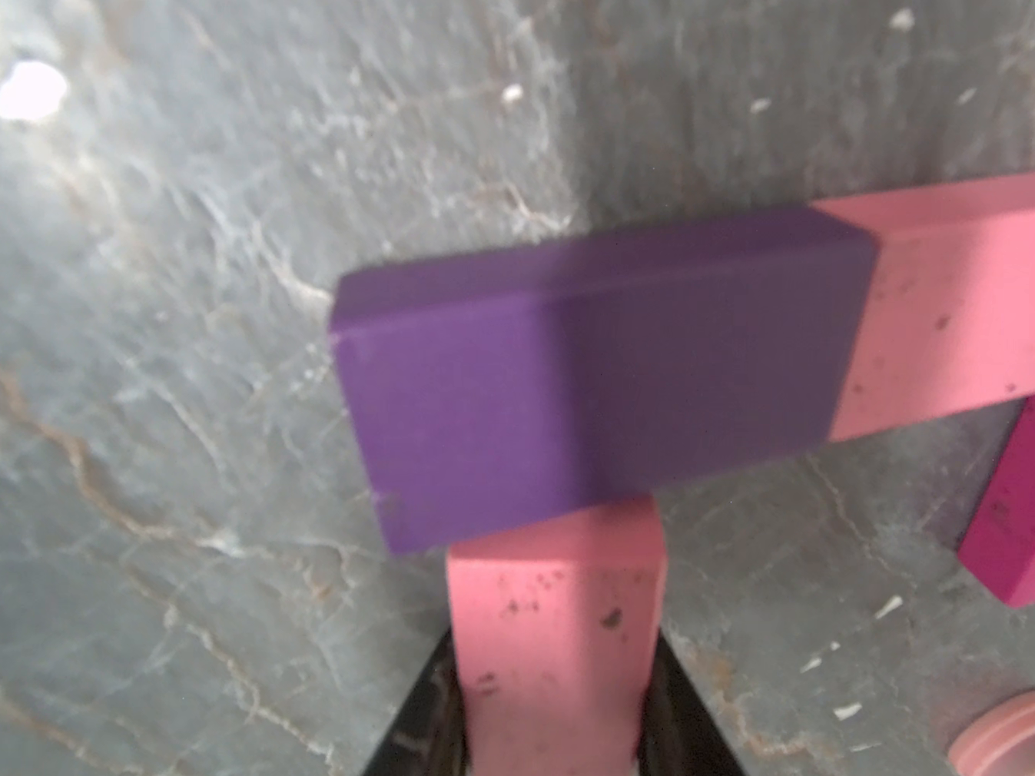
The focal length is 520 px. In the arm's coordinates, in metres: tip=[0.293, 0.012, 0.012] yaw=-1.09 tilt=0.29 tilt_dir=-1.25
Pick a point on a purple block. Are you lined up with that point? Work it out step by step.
Purple block: at (558, 377)
Where the gripper would land: (562, 653)
Gap right in the picture ≈ -0.005 m
Gap up in the picture ≈ 0.062 m
Picture right, in the arm's axes = (cos(yaw), sin(yaw)) = (cos(-1.09), sin(-1.09)) = (0.462, -0.887)
Picture up, in the arm's axes = (-sin(yaw), cos(yaw)) = (0.887, 0.462)
Move = gap right × picture right + gap up × picture up = -0.005 × (0.462, -0.887) + 0.062 × (0.887, 0.462) = (0.053, 0.033) m
Target = tip + move = (0.293, 0.012) + (0.053, 0.033) = (0.346, 0.045) m
Length of the move = √(0.053² + 0.033²) = 0.062 m
Lined up (within 0.02 m)? 0.062 ≥ 0.02, so no
